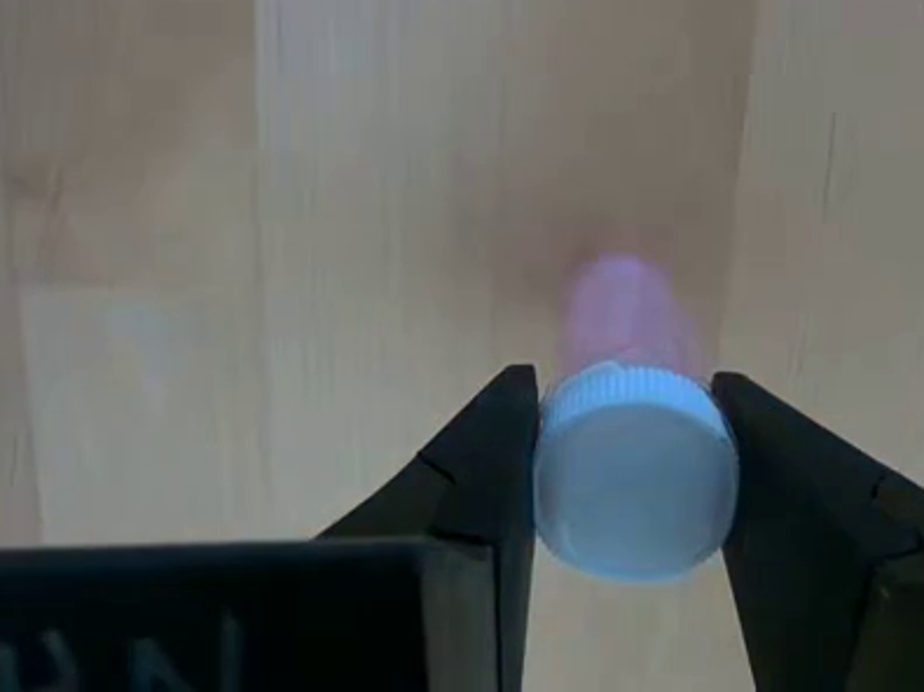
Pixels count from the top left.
> Is the white cap within a radius of 40 millimetres around the gripper fingertips?
yes
